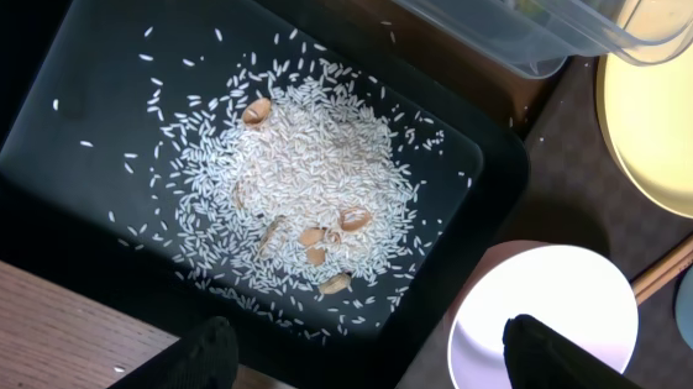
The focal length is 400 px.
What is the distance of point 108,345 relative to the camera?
0.26m

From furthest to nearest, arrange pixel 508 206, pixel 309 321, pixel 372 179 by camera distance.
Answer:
1. pixel 309 321
2. pixel 372 179
3. pixel 508 206

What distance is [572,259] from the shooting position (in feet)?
0.77

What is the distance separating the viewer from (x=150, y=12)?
0.22m

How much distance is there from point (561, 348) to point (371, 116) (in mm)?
187

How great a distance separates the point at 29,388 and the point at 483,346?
299mm

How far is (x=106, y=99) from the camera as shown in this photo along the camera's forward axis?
229 millimetres

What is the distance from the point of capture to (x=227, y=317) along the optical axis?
253 millimetres

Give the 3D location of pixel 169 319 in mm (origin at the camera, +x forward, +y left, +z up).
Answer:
(225, 97, -69)

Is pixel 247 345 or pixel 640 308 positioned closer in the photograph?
pixel 247 345

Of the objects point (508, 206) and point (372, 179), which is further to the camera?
point (372, 179)

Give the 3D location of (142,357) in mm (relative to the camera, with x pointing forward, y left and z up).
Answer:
(265, 132, -106)

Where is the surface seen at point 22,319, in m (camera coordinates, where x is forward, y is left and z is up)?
(0.254, 0.198, -0.076)

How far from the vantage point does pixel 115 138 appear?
23.3cm

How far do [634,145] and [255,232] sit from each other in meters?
0.25

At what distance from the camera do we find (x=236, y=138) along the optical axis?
23.6 centimetres

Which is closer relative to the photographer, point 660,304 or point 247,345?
point 247,345

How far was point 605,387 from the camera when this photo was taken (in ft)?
0.19

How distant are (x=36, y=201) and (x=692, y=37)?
1.068 feet

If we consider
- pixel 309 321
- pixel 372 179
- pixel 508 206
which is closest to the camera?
pixel 508 206

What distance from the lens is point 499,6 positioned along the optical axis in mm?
208

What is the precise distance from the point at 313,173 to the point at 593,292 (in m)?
0.20

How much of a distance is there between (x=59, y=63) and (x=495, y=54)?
9.56 inches
